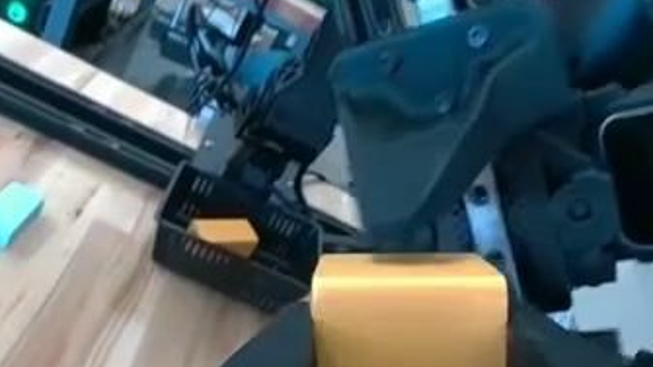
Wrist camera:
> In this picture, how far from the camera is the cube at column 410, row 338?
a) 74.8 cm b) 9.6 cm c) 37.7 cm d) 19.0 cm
b
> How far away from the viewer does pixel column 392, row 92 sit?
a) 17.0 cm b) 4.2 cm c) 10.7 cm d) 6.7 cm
a
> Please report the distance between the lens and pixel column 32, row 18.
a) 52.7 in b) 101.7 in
b
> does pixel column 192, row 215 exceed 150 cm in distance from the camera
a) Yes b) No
b
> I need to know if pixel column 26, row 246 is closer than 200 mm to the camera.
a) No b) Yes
a
